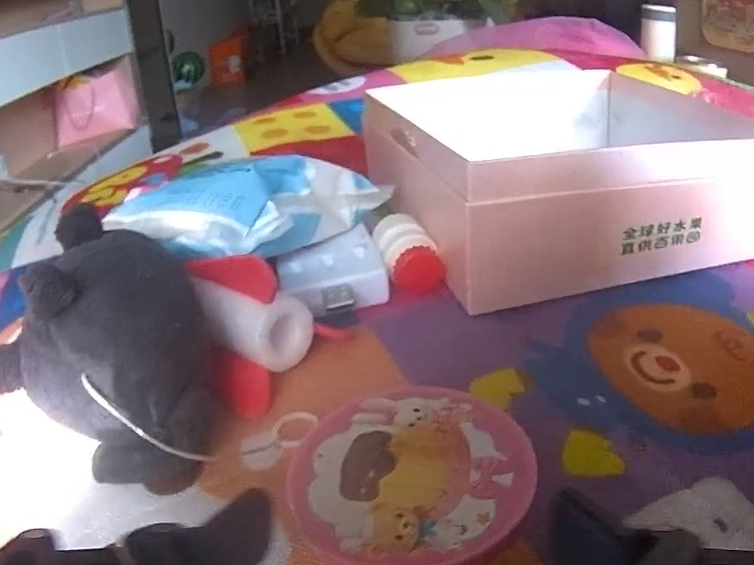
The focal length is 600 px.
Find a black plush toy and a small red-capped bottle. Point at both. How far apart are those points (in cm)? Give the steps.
Black plush toy: at (123, 346), depth ≈ 16.5 cm
Small red-capped bottle: at (408, 251), depth ≈ 25.9 cm
Difference across the image ≈ 9.6 cm
Depth difference = 25.9 − 16.5 = 9.4 cm
Total distance = √(difference across the image² + depth difference²) = √(9.6² + 9.4²) = 13.4 cm
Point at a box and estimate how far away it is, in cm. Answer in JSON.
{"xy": [582, 203], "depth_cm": 23.4}
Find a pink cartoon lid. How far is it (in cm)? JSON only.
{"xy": [413, 476], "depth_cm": 12.7}
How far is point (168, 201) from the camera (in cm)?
22.1
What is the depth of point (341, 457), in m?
0.133
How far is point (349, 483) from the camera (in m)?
0.127
